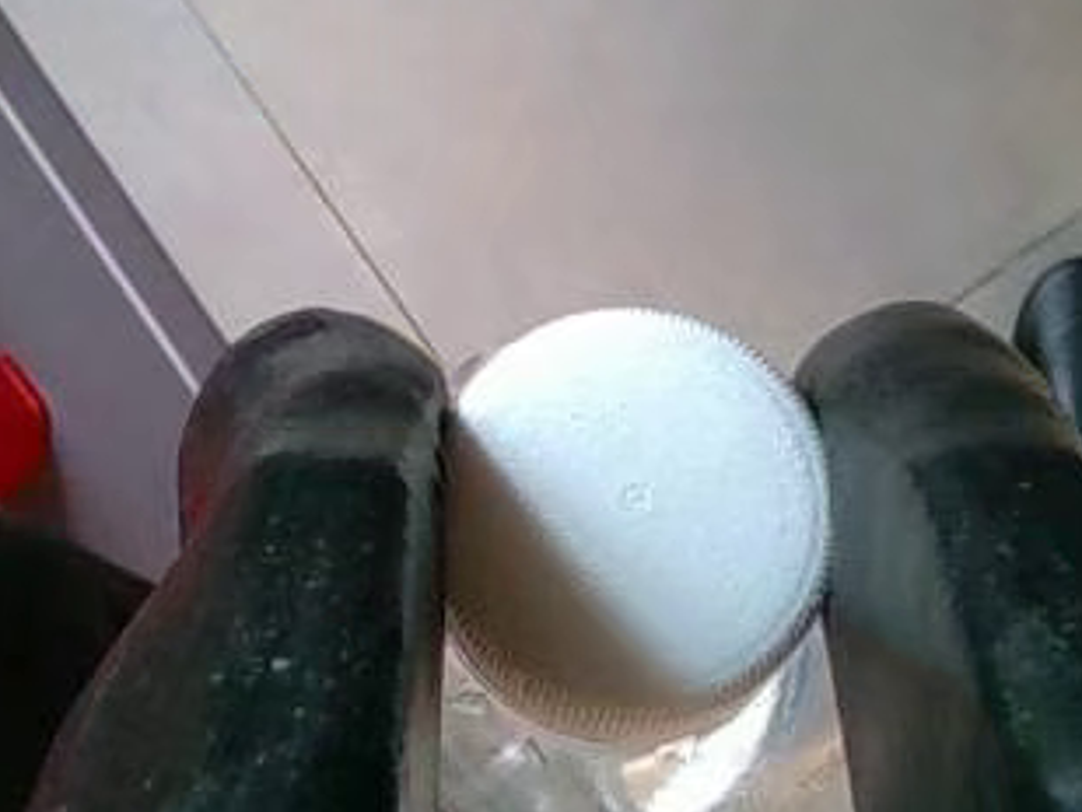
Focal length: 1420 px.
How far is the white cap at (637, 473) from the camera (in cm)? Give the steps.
True size ≈ 2.7 cm
Opposite edges: (637, 313), (637, 736)
Size in pixels = 736 - 313 = 423 px
Distance from the camera = focal length · true size / size in pixels = 1420 · 2.7 / 423 = 9.1 cm
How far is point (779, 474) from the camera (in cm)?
9.1
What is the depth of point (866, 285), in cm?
63.7
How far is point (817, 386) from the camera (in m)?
0.096
